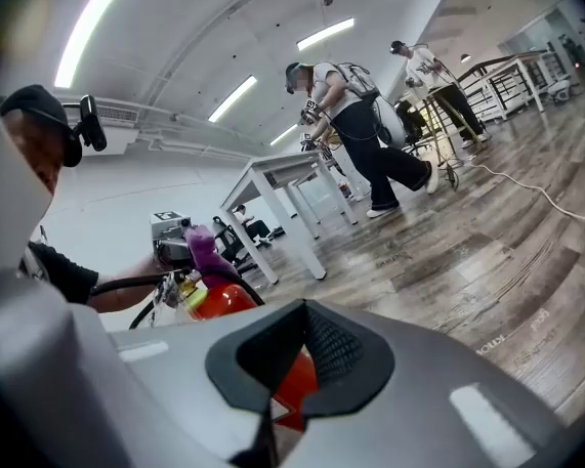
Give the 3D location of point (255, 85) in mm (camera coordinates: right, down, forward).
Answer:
(-1001, -3635, 2876)

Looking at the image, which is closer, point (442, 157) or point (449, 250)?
point (449, 250)

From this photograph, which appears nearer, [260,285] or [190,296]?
[190,296]

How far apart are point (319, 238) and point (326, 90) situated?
133.2 cm

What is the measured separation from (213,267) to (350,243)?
0.992 meters

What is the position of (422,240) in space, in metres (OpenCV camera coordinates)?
(0.594, 0.035, 0.573)

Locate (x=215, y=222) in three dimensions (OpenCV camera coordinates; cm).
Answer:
(-166.2, -23.1, 320.1)

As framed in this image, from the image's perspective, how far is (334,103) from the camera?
83.4cm

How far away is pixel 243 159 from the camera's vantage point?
15.670 ft

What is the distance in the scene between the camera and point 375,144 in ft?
2.863

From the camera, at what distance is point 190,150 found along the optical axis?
9.279 ft

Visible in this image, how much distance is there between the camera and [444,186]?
0.785m

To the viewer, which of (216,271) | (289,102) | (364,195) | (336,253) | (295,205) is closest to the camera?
(216,271)

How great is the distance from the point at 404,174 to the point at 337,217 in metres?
1.140

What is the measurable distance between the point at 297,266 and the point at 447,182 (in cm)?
136.2

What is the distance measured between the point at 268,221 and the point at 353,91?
4134 millimetres

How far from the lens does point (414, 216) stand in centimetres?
78.1

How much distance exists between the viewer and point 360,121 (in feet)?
2.719

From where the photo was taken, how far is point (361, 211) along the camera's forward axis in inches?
61.62

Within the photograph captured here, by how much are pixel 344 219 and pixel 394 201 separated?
0.664 m

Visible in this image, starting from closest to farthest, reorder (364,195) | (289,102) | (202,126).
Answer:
(364,195)
(202,126)
(289,102)

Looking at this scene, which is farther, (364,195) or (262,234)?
(262,234)

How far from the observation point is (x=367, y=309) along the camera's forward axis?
19.06 inches
